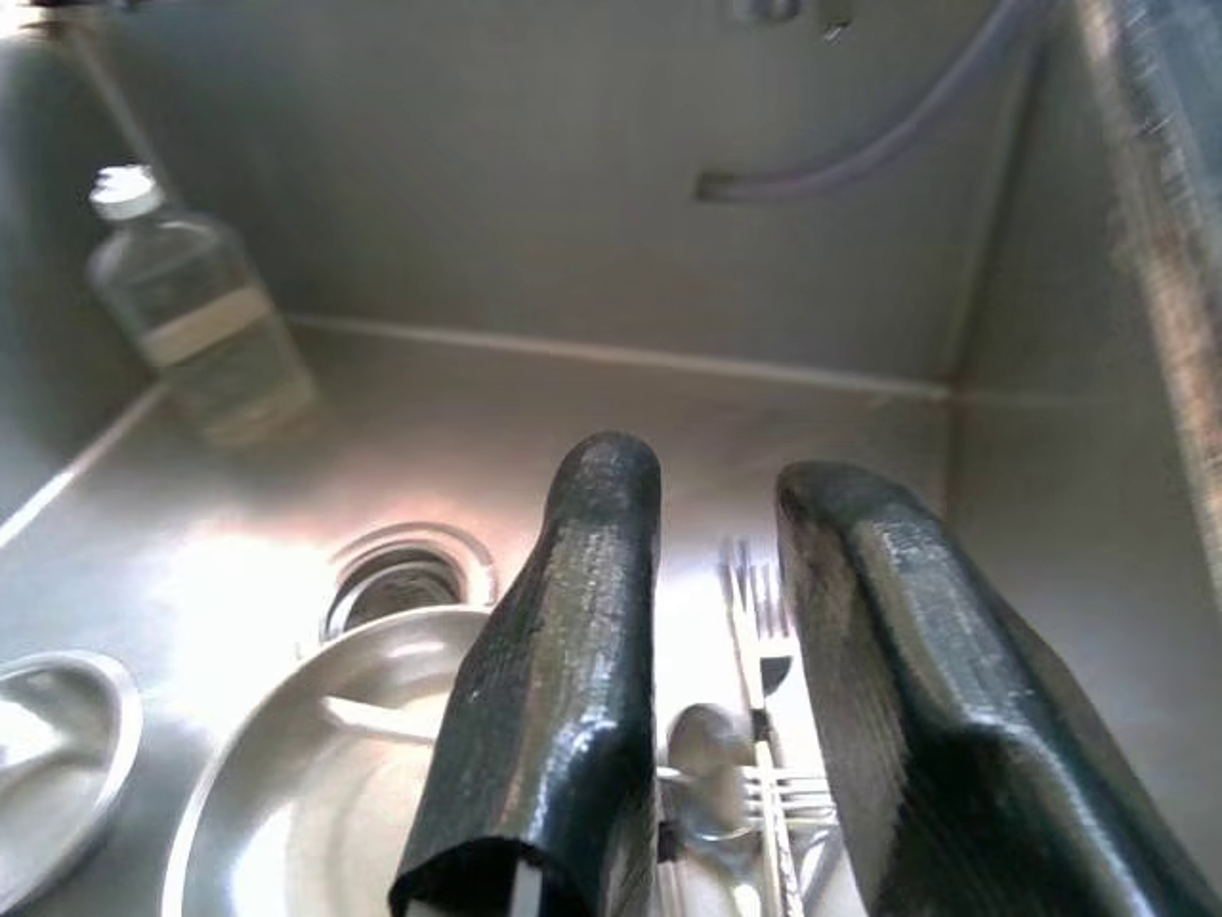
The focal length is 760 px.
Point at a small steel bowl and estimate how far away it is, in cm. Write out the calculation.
Location: (48, 734)
Endpoints: (71, 652), (71, 866)
Span in pixels = 866 - 652 = 214 px
Physical span ~ 9.3 cm
Depth = focal length * physical span / span in pixels = 760 * 9.3 / 214 = 33.0 cm
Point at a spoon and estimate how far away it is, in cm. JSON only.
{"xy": [705, 755], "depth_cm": 31.7}
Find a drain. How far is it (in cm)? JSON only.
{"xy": [403, 575], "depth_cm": 41.7}
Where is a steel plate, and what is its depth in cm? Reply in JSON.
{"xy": [327, 805], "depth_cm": 32.0}
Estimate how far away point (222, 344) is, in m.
0.46
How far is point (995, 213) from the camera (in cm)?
32.4
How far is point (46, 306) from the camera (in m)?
0.46
